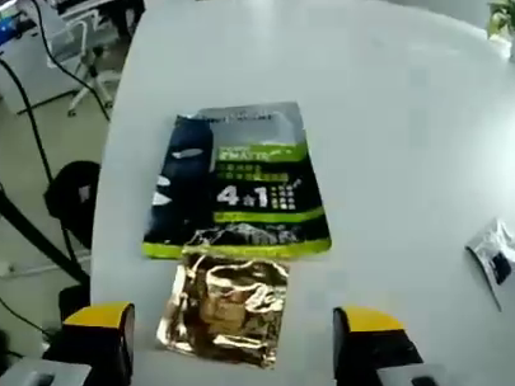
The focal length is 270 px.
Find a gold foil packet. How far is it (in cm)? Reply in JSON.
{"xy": [226, 304], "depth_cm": 13.8}
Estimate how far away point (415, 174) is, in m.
0.18
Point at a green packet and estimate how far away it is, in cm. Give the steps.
Position in the image: (238, 188)
Opposite edges: (158, 180), (315, 180)
Size in pixels = 315 - 158 = 157 px
Actual size ≈ 11.6 cm
Distance = focal length × actual size / size in pixels = 270 × 11.6 / 157 = 19.9 cm
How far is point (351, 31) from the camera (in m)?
0.44
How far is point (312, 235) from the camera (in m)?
0.16
